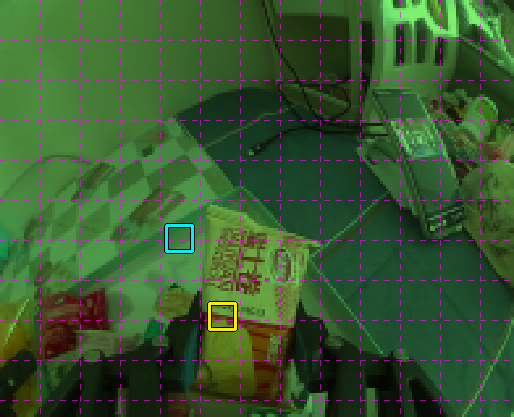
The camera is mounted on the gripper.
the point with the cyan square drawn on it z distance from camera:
21.6 centimeters
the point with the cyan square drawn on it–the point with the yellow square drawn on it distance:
14.4 centimeters
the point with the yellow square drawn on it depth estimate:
8.7 centimeters
